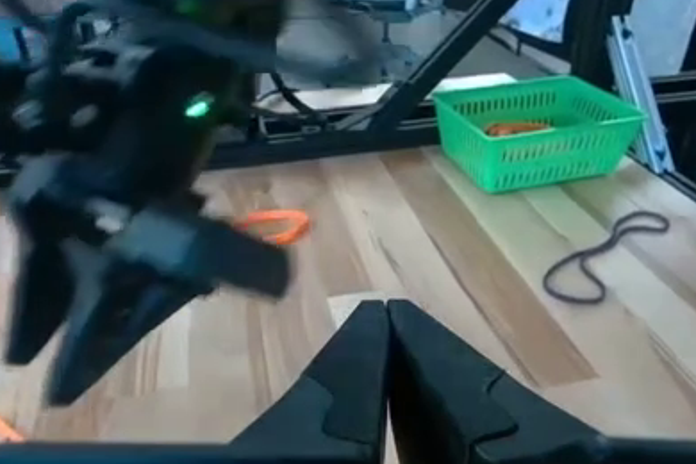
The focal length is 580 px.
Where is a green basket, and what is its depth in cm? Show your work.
Location: (530, 159)
Edges: (444, 145), (644, 118)
Apparent size = √((644 - 444)² + (145 - 118)²) = 202 px
Physical size ≈ 16.5 cm
Depth = focal length × physical size / apparent size = 580 × 16.5 / 202 = 47.4 cm
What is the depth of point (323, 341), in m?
0.34
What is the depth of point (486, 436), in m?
0.06
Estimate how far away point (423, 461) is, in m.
0.08
